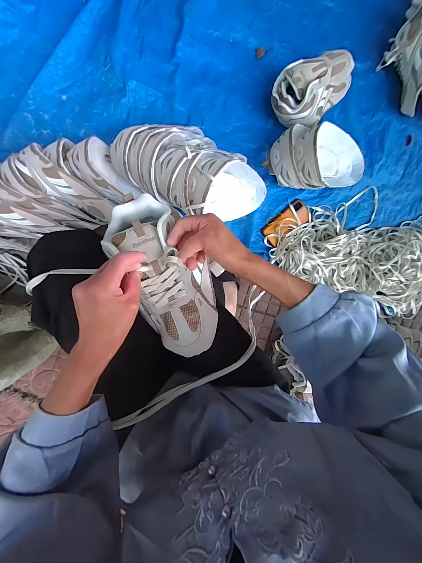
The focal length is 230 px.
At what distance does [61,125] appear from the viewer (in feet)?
2.052

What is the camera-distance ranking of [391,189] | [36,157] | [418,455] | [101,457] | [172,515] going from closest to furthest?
[418,455], [172,515], [101,457], [36,157], [391,189]

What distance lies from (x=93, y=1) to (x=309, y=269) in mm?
944

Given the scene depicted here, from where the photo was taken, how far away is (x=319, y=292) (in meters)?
0.291

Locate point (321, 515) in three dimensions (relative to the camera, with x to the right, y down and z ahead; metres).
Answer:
(0.088, 0.186, 0.182)

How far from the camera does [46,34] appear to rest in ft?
1.987

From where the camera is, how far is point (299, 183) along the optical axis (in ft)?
2.111

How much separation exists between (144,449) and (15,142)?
782 millimetres

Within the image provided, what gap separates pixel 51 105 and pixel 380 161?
98.6cm

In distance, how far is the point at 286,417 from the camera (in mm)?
340

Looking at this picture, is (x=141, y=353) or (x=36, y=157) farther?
(x=36, y=157)

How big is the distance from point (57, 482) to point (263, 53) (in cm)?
103.9

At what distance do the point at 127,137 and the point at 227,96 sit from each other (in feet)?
1.179

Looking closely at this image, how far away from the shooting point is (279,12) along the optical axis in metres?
0.666

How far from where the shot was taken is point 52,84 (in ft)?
1.995

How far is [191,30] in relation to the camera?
2.114ft

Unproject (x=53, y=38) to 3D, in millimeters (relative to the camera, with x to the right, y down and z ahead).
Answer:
(-422, -650, 613)

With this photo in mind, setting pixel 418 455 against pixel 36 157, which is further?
pixel 36 157

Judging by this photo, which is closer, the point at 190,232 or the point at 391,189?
the point at 190,232

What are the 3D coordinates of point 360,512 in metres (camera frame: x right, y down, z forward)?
(0.117, 0.181, 0.179)

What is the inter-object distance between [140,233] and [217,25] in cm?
75.4

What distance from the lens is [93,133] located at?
2.116 ft

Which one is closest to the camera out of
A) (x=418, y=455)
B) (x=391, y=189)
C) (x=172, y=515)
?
(x=418, y=455)
